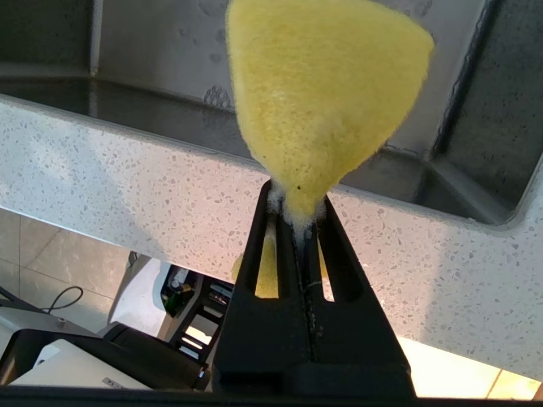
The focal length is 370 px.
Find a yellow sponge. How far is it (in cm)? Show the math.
Position in the image: (330, 55)
Opposite edges: (237, 114), (406, 114)
Size in pixels = 406 - 237 = 169 px
Actual size: about 4.6 cm
Depth = focal length * actual size / size in pixels = 370 * 4.6 / 169 = 10.1 cm
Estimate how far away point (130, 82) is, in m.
0.501
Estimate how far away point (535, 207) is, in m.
0.242
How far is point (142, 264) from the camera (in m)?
1.095
